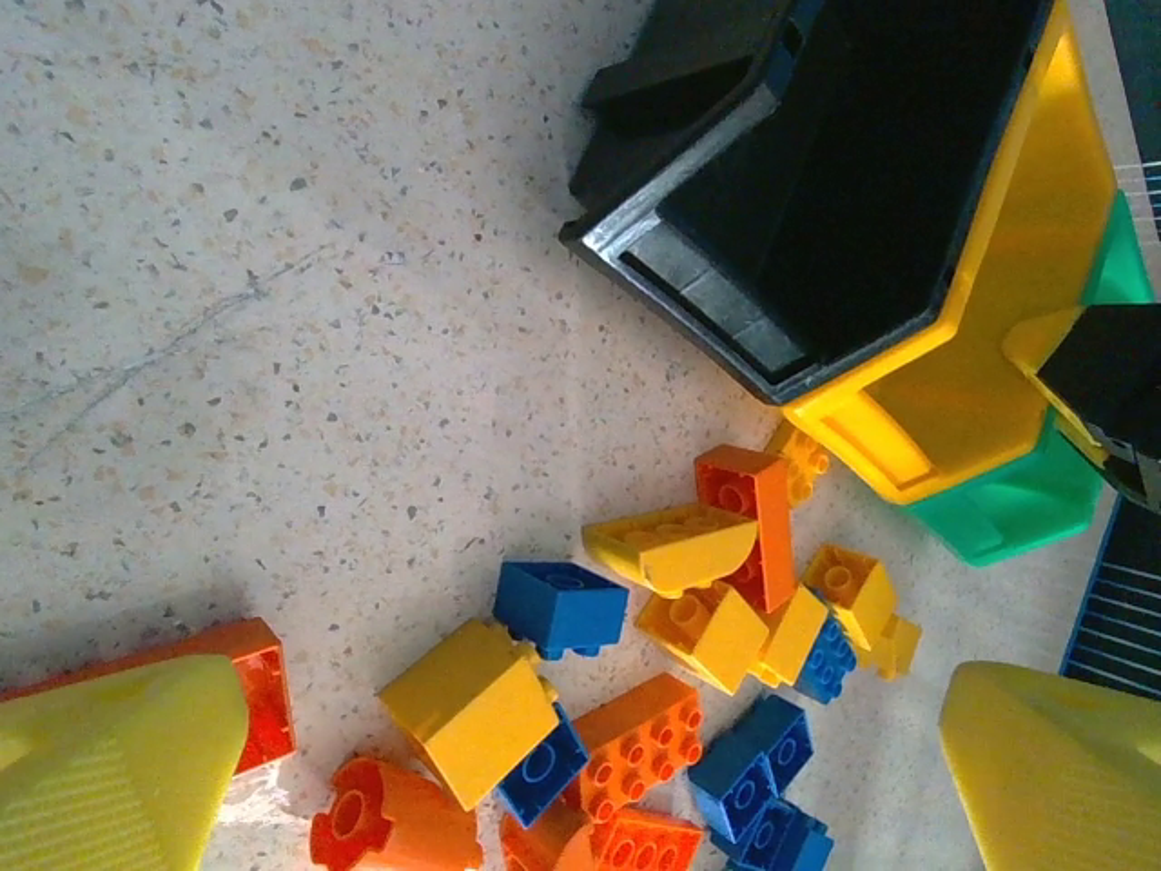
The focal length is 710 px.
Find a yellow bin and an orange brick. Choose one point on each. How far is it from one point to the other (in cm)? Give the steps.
Yellow bin: at (933, 412), depth ≈ 34.7 cm
Orange brick: at (639, 735), depth ≈ 27.0 cm
Gap across the image ≈ 19.8 cm
Depth gap = 34.7 - 27.0 = 7.7 cm
Distance = sqrt(gap across the image^2 + depth gap^2) = sqrt(19.8^2 + 7.7^2) = 21.2 cm
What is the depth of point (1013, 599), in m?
0.567
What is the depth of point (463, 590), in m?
0.232
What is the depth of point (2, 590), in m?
0.155
